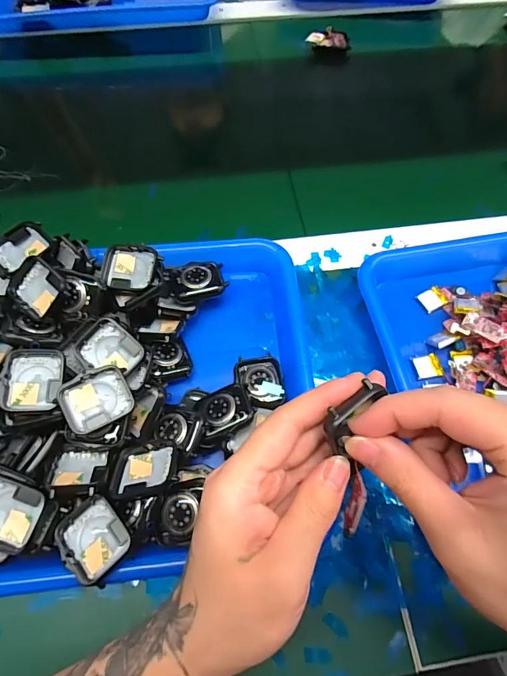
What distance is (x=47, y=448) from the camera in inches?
10.70

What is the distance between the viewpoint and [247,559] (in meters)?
0.173

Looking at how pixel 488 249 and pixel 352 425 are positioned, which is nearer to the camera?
pixel 352 425

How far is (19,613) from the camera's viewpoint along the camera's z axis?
10.30 inches

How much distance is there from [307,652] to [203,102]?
3.704ft

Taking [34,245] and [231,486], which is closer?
[231,486]

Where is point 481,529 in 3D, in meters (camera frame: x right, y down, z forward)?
(0.090, 0.075, 0.157)

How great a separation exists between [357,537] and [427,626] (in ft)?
0.213

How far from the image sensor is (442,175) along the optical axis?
462 mm

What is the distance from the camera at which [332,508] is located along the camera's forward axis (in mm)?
187

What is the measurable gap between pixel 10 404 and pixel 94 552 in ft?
0.358

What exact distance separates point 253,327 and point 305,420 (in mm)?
170

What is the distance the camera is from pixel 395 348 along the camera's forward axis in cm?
31.9

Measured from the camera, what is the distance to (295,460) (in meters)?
0.199

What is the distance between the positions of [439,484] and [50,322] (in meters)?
0.272

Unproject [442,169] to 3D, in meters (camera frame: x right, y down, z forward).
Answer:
(0.217, -0.193, 0.460)

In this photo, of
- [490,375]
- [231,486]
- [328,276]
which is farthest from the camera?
[328,276]

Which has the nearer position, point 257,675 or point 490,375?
point 257,675

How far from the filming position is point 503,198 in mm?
453

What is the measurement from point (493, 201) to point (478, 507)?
414 mm

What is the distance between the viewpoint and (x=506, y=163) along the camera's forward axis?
438 millimetres

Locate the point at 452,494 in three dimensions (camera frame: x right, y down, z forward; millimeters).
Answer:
(83, 66, 167)

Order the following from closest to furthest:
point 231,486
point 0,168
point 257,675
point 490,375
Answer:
point 231,486, point 257,675, point 490,375, point 0,168
